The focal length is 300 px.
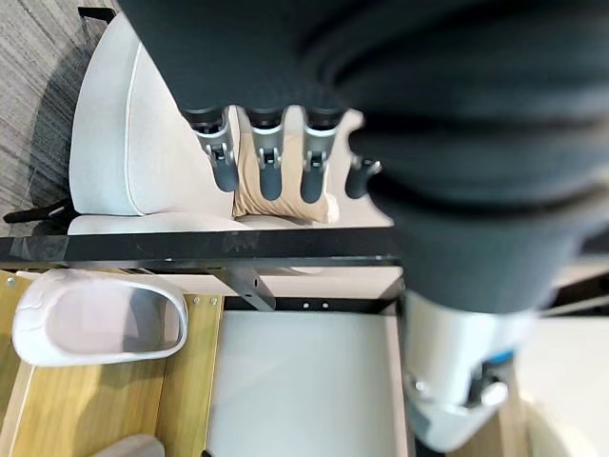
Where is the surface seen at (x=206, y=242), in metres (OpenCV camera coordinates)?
(-0.073, -0.003, 0.210)

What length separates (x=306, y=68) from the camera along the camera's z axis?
0.065 m

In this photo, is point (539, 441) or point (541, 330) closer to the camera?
point (539, 441)

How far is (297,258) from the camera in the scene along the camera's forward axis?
0.201 metres

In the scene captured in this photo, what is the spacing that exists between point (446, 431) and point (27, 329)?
271 millimetres

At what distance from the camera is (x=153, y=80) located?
529mm

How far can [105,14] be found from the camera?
0.808 metres

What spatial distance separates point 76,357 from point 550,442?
36.3 cm

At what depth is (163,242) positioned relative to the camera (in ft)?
0.703

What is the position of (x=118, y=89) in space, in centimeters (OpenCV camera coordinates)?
(-33.6, -27.5, 51.7)

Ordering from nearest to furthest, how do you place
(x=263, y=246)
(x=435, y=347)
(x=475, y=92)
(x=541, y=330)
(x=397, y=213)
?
(x=475, y=92)
(x=397, y=213)
(x=435, y=347)
(x=263, y=246)
(x=541, y=330)

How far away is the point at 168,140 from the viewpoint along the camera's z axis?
0.534 metres

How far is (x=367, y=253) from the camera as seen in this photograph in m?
0.196

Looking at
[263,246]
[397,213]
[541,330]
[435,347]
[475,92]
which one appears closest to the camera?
[475,92]

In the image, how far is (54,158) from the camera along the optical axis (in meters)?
0.700

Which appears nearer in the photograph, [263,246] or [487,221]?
[487,221]

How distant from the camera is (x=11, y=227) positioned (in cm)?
58.9

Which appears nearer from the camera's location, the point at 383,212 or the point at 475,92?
the point at 475,92

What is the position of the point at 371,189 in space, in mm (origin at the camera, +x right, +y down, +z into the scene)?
(15, -14, 74)

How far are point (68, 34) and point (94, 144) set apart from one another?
46.3 centimetres

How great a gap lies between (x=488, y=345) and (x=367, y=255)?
11.4 centimetres

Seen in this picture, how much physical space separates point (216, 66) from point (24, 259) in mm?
248

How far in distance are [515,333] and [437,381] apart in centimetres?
3.3
